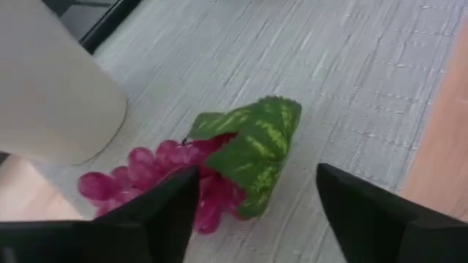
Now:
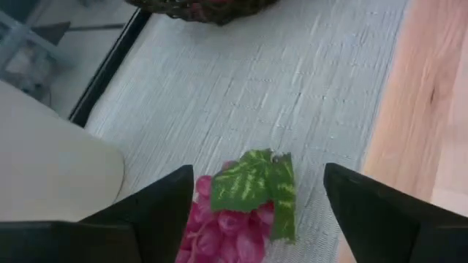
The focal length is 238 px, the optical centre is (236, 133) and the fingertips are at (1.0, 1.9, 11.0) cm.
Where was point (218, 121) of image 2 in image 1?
[246, 62]
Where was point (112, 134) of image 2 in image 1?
[118, 72]
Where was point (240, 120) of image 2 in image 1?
[274, 61]
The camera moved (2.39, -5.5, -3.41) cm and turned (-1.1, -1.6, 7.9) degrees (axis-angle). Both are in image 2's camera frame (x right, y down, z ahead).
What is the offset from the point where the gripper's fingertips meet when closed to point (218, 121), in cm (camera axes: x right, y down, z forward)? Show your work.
Same point in image 1: (246, 62)
Lens distortion: small
Without the rotation = (246, 62) rotated by (1.1, 1.6, -7.9) degrees = (242, 56)
Parallax in y = 56 − 121 = -65 px
Pixels from centre = 56 − 133 = -77 px
Depth = (focal length × move down − pixels from centre × move ahead) ÷ parallax = (238 × (-5.5) − (-77) × (-3.41)) ÷ (-65) = (-1309 − 262.57) ÷ (-65) = -1571.57 ÷ (-65) = 24.2 cm
Right of the camera = (x − centre x) × depth ÷ focal length = (218 − 236) × 24.2 ÷ 238 = -1.8 cm
Down from the camera = (y − centre y) × depth ÷ focal length = (121 − 133) × 24.2 ÷ 238 = -1.2 cm
From the fingertips = (right, down, depth) − fingertips = (-1.8, -1.2, 24.2) − (1.0, 1.9, 11.0) = (-2.8, -3.1, 13.2) cm
If I closed now, would that point be between the fingertips? no
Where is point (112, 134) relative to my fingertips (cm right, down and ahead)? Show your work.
Same point in image 1: (118, 72)
Lens distortion: small
Without the rotation = (118, 72) rotated by (1.1, 1.6, -7.9) degrees = (118, 84)
Parallax in y = 84 − 134 = -50 px
Pixels from centre = 84 − 133 = -49 px
Depth = (focal length × move down − pixels from centre × move ahead) ÷ parallax = (238 × (-5.5) − (-49) × (-3.41)) ÷ (-50) = (-1309 − 167.09) ÷ (-50) = -1476.09 ÷ (-50) = 29.5 cm
Right of the camera ≈ -15.5 cm
Down from the camera ≈ 0.1 cm
From the fingertips = (right, down, depth) − fingertips = (-15.5, 0.1, 29.5) − (1.0, 1.9, 11.0) = (-16.5, -1.8, 18.5) cm
If I closed now, would that point be between the fingertips? no
